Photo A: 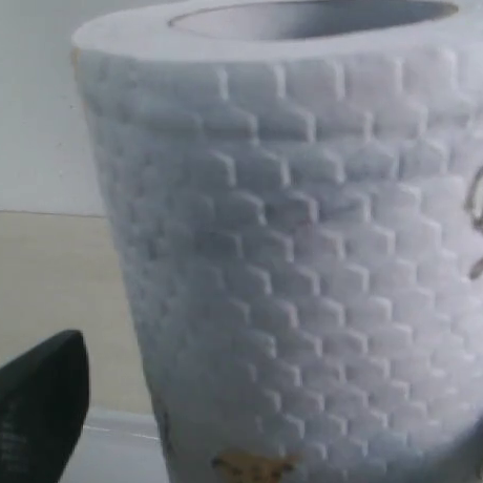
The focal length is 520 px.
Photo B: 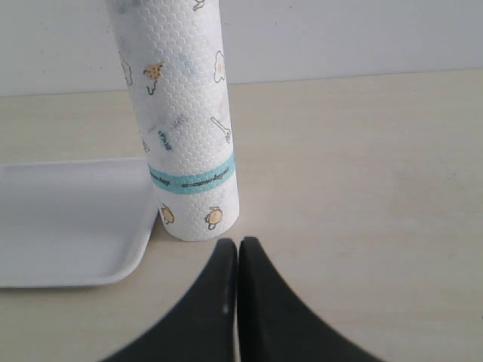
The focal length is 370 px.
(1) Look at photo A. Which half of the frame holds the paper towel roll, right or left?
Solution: right
